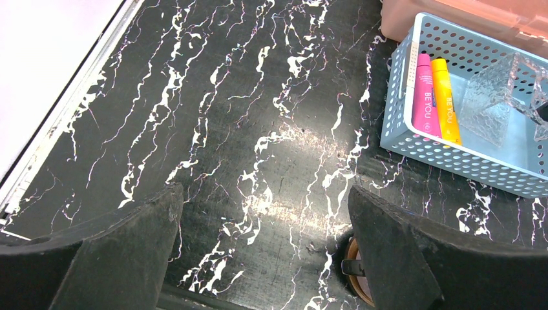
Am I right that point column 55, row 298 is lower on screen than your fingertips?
Yes.
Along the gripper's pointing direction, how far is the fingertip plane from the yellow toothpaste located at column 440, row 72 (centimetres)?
In the pointing direction, the distance still to close between the jaws and the yellow toothpaste located at column 440, row 72 is 31.7 centimetres.
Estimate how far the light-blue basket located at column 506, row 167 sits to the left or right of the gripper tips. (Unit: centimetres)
The horizontal offset in the image from the tool tip to the light-blue basket located at column 506, row 167 is 31.9 centimetres to the right.
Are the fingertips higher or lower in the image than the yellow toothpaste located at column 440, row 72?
The fingertips are lower in the image.
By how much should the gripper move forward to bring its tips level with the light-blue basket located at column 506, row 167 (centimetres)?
The fingertips would draw even with the light-blue basket located at column 506, row 167 after a forward move of 14.3 centimetres.
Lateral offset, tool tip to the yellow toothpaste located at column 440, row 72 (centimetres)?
Relative to the jaws, the side-to-side position of the yellow toothpaste located at column 440, row 72 is 28.5 centimetres to the right.
